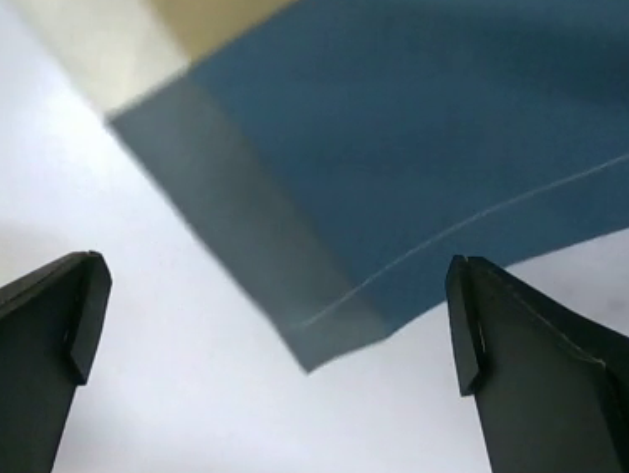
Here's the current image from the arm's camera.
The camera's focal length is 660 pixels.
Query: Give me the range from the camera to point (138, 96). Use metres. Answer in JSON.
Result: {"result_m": 0.207}
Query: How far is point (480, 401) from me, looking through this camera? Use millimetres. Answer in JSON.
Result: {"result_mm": 136}
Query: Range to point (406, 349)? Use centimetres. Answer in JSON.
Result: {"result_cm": 25.1}
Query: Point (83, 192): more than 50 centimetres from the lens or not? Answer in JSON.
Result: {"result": false}
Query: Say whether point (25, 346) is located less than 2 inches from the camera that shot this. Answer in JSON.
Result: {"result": false}
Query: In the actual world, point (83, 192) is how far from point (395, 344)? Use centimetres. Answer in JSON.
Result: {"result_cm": 12.7}
